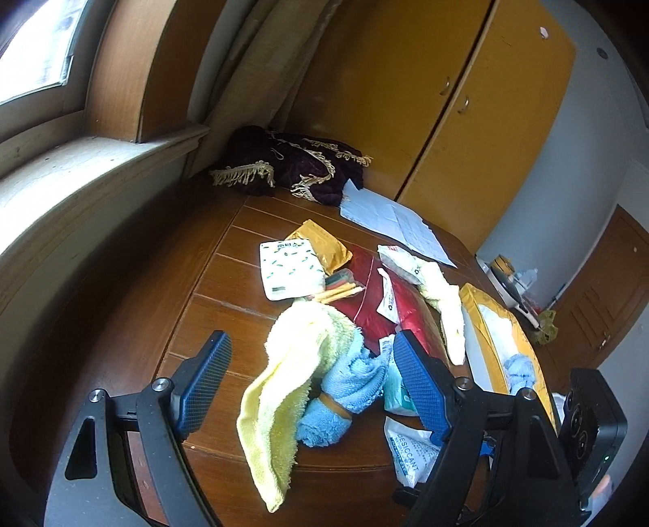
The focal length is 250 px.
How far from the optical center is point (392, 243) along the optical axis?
0.469 m

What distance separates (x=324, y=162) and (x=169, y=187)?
0.962ft

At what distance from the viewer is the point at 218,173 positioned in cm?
37.6

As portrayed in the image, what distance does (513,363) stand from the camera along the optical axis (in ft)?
0.827

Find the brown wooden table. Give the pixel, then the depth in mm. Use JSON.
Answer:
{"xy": [211, 292], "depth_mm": 215}

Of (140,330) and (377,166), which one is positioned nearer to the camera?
(140,330)

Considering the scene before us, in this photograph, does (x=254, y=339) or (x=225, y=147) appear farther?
(x=225, y=147)

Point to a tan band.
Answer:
(334, 405)

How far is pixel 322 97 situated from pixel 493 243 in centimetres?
156.1

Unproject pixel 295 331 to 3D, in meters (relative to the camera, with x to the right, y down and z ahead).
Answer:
(-0.011, 0.041, 0.151)

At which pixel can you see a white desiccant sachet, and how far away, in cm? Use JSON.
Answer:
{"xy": [410, 450], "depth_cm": 13.4}

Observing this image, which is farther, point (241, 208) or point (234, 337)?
point (241, 208)

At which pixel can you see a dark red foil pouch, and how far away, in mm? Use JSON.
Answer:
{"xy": [389, 307], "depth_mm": 250}

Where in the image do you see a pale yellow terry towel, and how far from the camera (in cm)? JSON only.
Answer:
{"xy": [283, 372], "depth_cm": 13.3}

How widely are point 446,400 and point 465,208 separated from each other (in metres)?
0.851

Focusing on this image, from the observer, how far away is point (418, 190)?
70.1 centimetres

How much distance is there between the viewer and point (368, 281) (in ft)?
0.925

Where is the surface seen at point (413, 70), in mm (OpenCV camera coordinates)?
(280, -537, 488)

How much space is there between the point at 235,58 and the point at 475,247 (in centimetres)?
96.8

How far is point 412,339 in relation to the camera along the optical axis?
102mm

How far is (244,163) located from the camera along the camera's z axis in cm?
36.9

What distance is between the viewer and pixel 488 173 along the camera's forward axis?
639 millimetres
